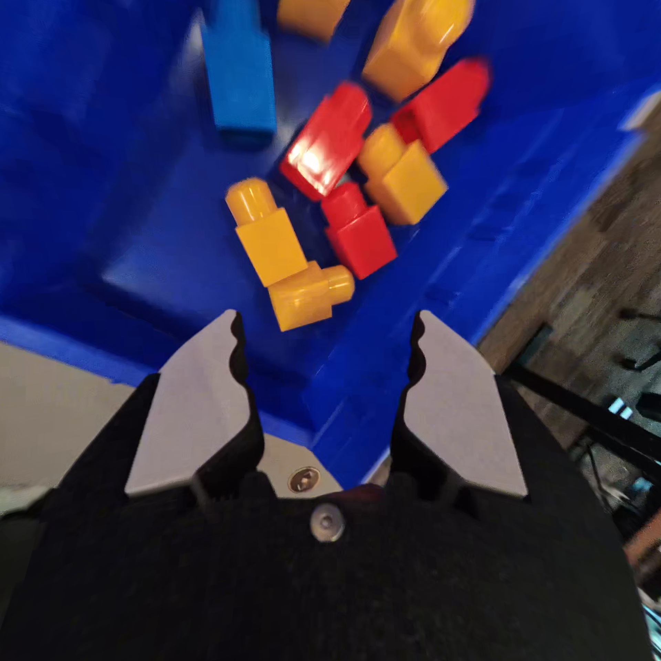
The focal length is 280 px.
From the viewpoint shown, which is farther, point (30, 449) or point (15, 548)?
point (15, 548)

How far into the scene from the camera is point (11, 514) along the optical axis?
0.863 feet

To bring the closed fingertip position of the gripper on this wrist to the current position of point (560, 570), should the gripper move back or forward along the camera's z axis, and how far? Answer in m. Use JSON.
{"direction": "back", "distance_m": 0.097}

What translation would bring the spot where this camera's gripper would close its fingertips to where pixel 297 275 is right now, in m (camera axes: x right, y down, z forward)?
(-0.020, -0.026, 0.036)

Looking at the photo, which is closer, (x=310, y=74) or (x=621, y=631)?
(x=621, y=631)

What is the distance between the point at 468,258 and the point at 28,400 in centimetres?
31.0

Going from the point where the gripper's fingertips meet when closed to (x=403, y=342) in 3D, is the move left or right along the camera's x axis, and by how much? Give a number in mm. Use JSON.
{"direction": "right", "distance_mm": 50}

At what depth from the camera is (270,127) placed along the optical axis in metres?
0.146

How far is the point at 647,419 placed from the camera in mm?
1867

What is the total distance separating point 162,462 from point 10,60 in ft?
0.421

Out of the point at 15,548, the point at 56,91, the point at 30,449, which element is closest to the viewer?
the point at 56,91

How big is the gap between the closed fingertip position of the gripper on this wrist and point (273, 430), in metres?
0.106

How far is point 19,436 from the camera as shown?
7.72 inches

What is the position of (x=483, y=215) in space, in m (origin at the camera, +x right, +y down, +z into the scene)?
(0.100, -0.075, 0.182)

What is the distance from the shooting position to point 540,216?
0.498 ft

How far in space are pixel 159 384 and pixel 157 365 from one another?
0.098 metres

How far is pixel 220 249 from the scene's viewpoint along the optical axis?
0.191 metres

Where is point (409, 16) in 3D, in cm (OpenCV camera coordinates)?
(4.0, -15.7, 13.9)

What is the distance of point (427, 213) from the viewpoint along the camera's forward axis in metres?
0.225

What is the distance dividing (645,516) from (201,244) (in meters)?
1.441

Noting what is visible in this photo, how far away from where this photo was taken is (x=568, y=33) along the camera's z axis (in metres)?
0.140

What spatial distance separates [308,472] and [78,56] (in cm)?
32.0

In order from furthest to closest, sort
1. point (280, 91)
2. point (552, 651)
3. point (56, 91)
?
point (280, 91)
point (56, 91)
point (552, 651)

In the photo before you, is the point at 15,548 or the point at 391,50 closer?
the point at 391,50

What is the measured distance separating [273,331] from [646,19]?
0.252m

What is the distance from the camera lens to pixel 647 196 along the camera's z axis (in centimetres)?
127.5

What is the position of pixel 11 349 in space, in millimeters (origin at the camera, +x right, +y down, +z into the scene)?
(-203, 12, 177)
